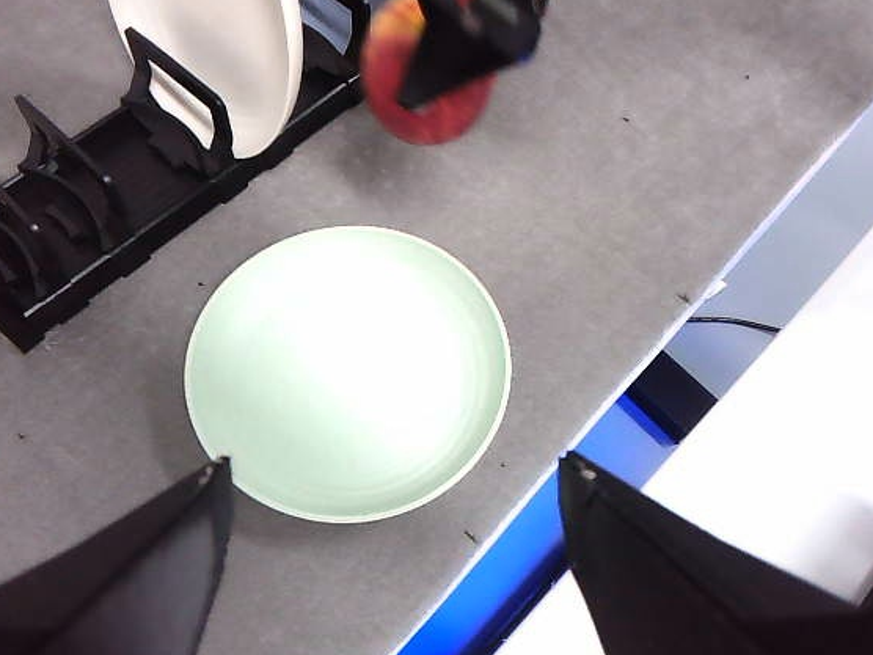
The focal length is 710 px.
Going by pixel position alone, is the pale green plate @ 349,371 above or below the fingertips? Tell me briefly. In the 2D image, the pale green plate @ 349,371 is above the fingertips.
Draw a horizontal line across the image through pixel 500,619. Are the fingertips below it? No.
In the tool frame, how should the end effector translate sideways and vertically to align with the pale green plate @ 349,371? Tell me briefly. It's 3.0cm left and 11.1cm down.
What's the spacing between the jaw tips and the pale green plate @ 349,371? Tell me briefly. 32.6cm from the fingertips.
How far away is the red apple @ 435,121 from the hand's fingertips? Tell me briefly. My estimate: 37.1cm.
